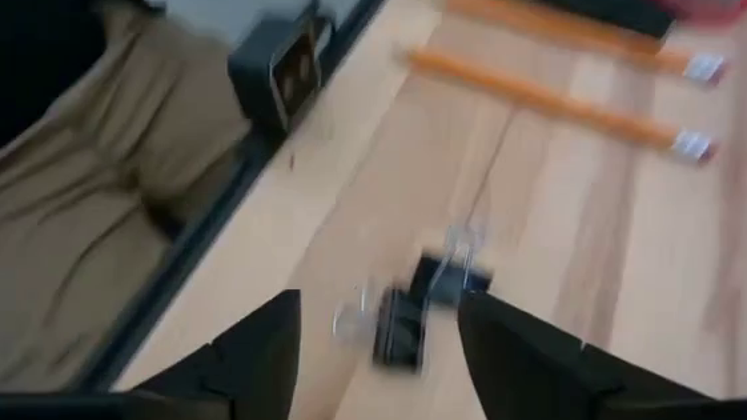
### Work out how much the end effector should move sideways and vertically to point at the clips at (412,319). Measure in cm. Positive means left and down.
(-2.1, 4.2)

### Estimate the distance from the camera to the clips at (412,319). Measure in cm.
18.0

